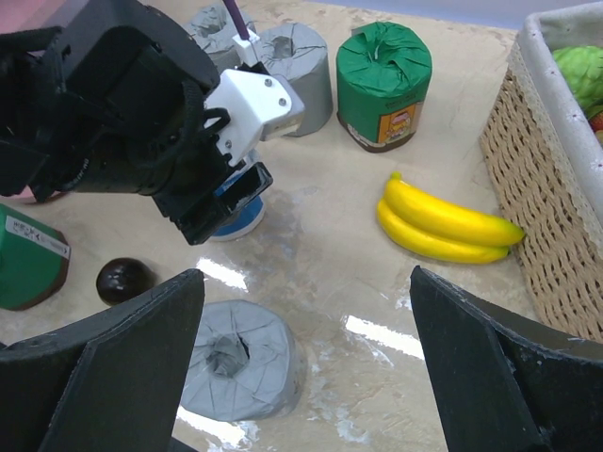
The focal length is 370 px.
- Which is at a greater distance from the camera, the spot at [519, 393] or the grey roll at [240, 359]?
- the grey roll at [240, 359]
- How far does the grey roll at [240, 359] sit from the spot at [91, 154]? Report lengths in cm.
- ~20.5 centimetres
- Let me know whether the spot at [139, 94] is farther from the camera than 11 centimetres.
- yes
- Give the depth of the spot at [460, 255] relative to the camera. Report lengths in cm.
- ~40.6 centimetres
